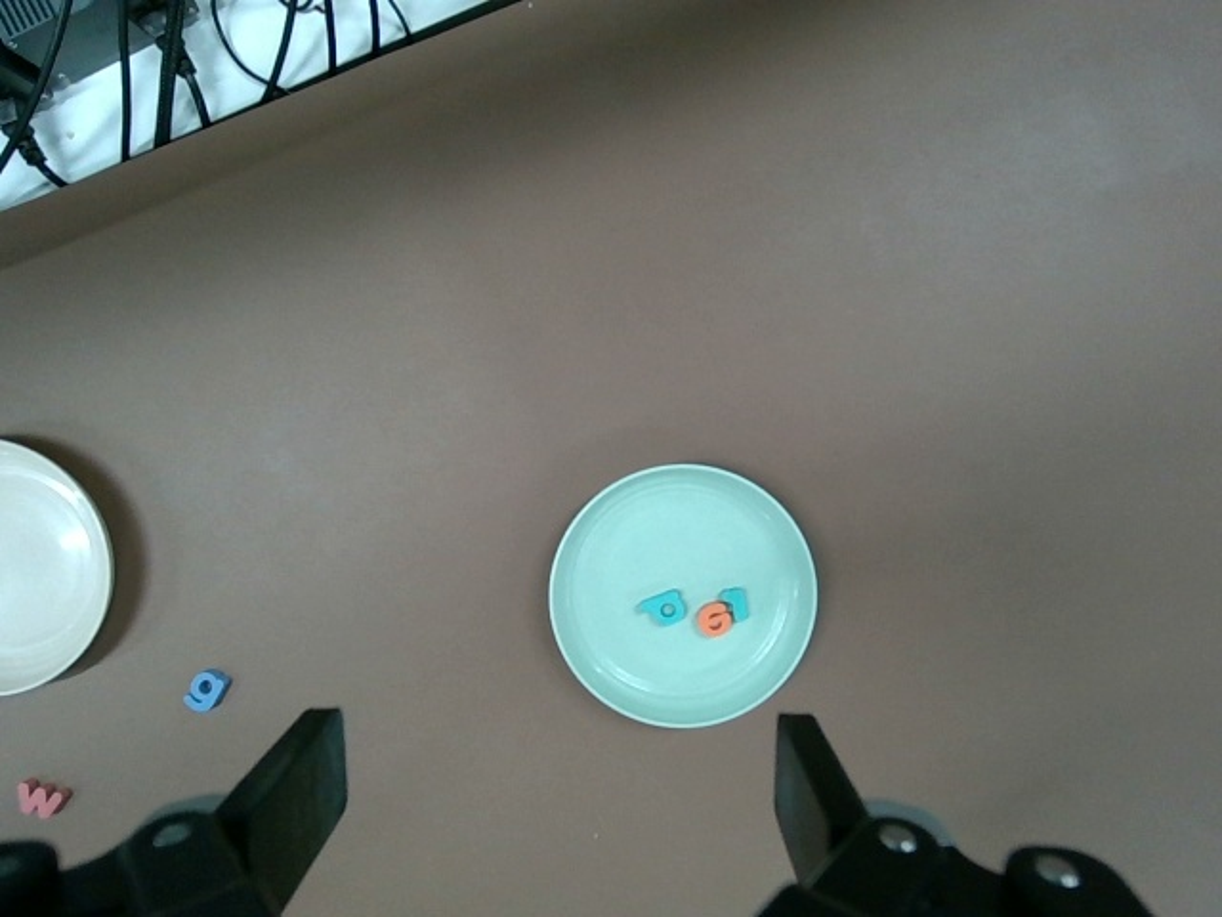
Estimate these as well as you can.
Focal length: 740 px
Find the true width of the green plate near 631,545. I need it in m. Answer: Somewhere near 0.200 m.
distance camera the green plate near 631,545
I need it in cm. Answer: Roughly 56.7 cm from the viewpoint.
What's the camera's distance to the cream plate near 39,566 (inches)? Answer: Its depth is about 22.6 in.
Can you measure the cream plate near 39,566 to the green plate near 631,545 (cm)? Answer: About 46.5 cm.
